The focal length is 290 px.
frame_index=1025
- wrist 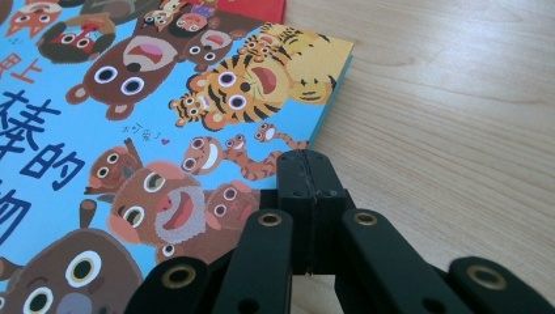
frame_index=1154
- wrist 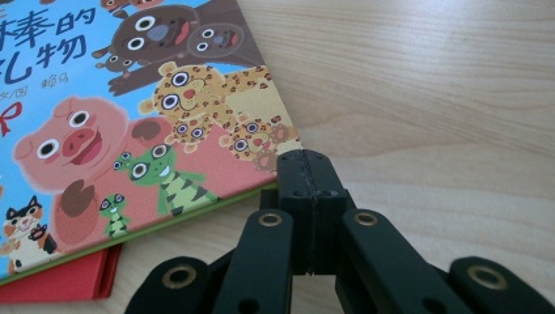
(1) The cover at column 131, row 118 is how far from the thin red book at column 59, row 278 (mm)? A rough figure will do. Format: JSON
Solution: {"answer_mm": 73}
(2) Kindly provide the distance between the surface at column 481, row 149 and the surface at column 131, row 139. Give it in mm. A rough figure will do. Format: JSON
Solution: {"answer_mm": 150}
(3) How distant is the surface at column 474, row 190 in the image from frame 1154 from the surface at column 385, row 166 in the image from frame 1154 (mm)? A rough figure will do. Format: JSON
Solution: {"answer_mm": 35}
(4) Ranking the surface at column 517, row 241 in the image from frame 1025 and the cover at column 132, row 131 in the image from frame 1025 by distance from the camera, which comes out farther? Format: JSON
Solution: {"answer": "cover at column 132, row 131 in the image from frame 1025"}
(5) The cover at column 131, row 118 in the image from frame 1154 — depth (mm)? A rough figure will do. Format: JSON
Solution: {"answer_mm": 128}
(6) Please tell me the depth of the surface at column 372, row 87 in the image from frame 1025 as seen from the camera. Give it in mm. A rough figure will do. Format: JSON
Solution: {"answer_mm": 156}
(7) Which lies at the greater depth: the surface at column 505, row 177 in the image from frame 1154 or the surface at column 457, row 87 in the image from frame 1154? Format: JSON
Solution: {"answer": "surface at column 457, row 87 in the image from frame 1154"}
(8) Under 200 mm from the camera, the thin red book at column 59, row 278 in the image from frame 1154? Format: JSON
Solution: {"answer": true}
